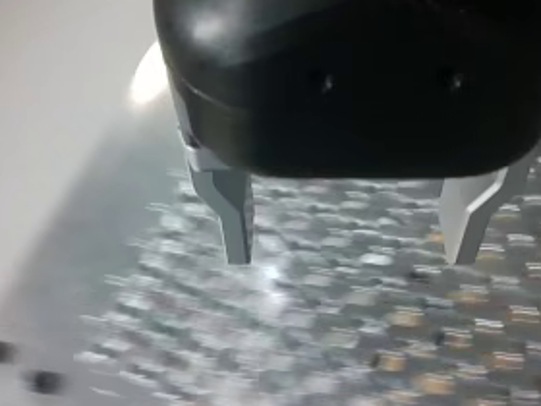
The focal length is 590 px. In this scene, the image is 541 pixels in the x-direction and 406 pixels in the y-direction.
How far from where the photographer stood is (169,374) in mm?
254

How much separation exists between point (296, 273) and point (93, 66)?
6.63 inches

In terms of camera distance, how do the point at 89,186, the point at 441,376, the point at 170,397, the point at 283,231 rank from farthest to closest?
the point at 89,186, the point at 283,231, the point at 170,397, the point at 441,376

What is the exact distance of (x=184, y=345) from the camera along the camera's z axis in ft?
0.844

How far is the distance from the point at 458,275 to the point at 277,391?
0.090 metres

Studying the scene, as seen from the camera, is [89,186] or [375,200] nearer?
[375,200]

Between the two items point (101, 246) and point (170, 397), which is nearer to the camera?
point (170, 397)

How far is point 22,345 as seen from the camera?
0.901 ft

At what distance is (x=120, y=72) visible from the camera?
1.078 feet

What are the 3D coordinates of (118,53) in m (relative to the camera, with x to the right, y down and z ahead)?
(-0.083, -0.082, 0.334)

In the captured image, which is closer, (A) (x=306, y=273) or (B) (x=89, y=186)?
(A) (x=306, y=273)

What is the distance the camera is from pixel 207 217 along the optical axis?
0.281 m

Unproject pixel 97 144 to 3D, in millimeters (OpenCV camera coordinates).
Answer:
(-90, -30, 313)

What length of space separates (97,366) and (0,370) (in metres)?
0.047

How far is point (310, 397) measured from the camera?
236mm

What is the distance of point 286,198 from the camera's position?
275mm

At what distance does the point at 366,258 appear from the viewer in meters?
0.255

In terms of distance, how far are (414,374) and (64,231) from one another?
180 millimetres

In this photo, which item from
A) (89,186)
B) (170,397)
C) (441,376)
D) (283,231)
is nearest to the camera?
(441,376)

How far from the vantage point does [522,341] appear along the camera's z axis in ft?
0.743

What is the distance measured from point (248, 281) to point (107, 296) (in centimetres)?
6.7

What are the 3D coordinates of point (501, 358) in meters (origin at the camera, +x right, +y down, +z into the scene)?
(0.091, 0.062, 0.226)

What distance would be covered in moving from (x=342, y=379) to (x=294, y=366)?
0.069 feet
